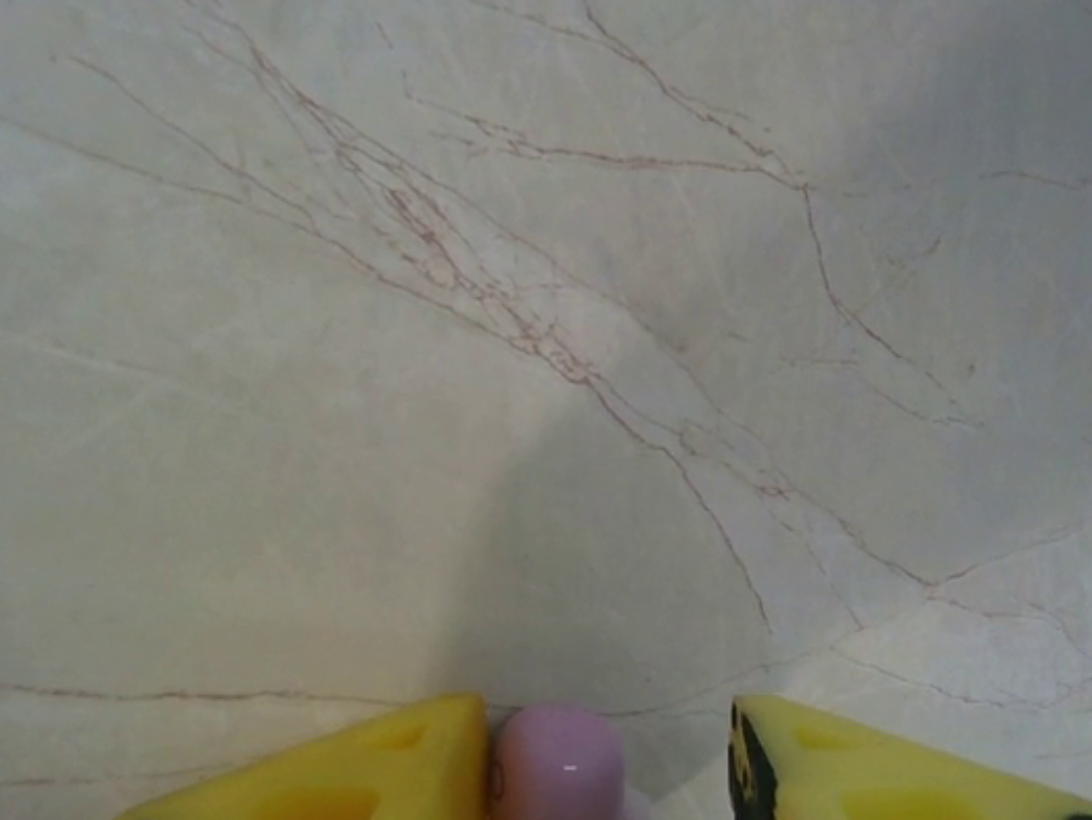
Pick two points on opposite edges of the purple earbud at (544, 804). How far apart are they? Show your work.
Physical size ≈ 1.5 cm
Edge pixels: (489, 815), (627, 790)
Size in the image = √((627 − 489)² + (815 − 790)²) = 140 px
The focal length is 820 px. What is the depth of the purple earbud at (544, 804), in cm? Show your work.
Distance = focal length × physical size / size in the image = 820 × 1.5 / 140 = 8.8 cm
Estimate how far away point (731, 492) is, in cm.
10.3
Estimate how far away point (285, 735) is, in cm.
8.3
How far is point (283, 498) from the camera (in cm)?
8.0
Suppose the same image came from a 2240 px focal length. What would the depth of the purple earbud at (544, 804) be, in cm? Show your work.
Distance = focal length × physical size / size in the image = 2240 × 1.5 / 140 = 24.0 cm
